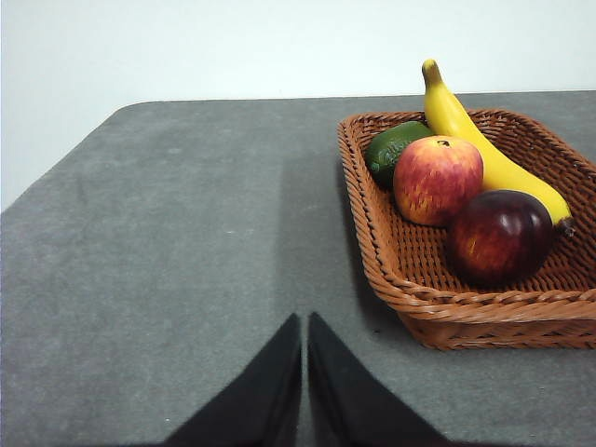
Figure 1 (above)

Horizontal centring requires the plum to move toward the left.
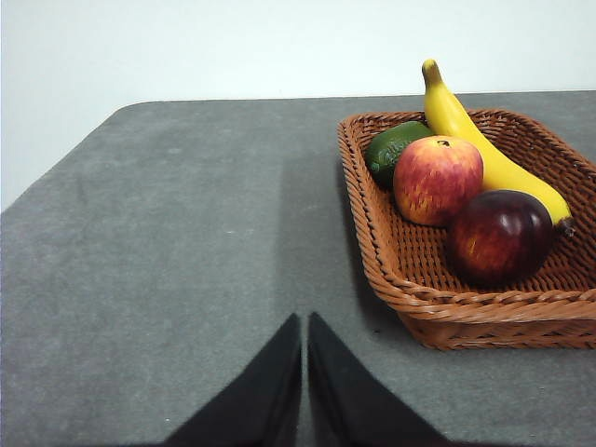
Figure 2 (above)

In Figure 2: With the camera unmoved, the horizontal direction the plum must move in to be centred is left.
